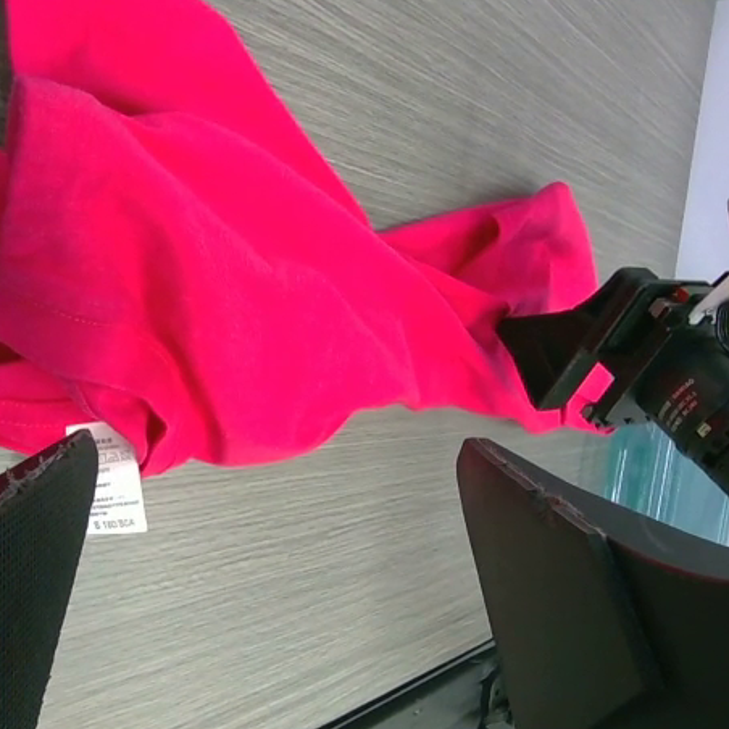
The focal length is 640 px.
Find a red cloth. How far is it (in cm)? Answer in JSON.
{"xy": [160, 270], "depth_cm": 18.9}
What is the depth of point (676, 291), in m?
0.337
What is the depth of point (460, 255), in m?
0.402
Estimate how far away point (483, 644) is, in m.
0.522
